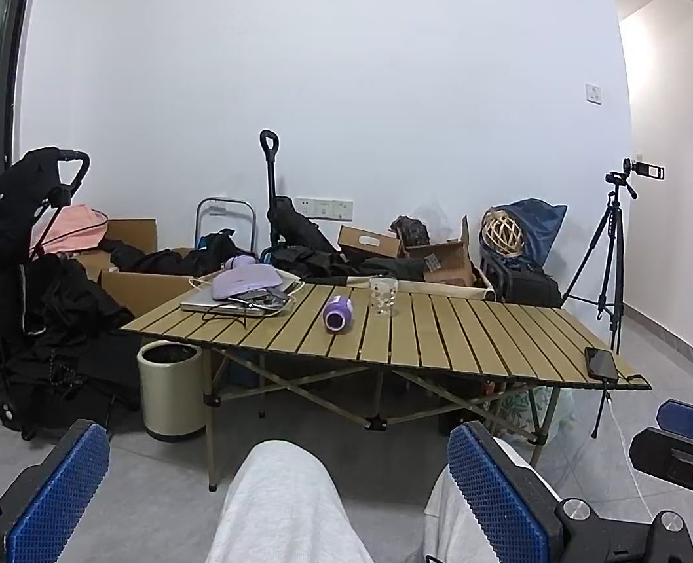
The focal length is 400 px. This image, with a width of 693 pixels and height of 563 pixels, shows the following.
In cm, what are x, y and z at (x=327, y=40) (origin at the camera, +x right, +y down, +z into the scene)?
(-4.4, -108.9, 159.8)

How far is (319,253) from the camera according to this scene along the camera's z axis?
54.50 inches

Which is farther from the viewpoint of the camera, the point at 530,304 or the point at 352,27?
the point at 352,27

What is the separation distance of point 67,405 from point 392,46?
189.3 cm

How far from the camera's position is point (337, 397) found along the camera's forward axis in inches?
34.13

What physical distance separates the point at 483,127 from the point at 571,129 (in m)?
0.46

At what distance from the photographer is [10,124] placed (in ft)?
4.44

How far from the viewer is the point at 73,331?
1018 mm

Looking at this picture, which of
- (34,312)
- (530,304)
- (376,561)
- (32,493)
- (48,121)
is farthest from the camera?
(48,121)

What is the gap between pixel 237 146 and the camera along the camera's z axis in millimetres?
1732

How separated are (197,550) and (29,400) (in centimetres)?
67.1

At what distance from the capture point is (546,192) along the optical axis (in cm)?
164.7

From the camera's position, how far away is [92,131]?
5.726 feet

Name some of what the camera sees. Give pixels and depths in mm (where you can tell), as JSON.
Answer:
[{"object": "black stroller", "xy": [24, 282], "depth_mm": 968}, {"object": "cream bin", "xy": [171, 390], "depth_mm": 1084}, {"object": "slatted wooden folding table", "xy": [463, 341], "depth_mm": 865}, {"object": "black phone", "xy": [600, 362], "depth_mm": 749}, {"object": "clear glass", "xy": [381, 295]}]

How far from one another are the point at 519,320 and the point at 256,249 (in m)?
1.21

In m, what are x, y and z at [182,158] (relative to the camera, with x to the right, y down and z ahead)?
(-0.764, -0.602, 1.758)

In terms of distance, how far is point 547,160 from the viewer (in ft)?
5.32
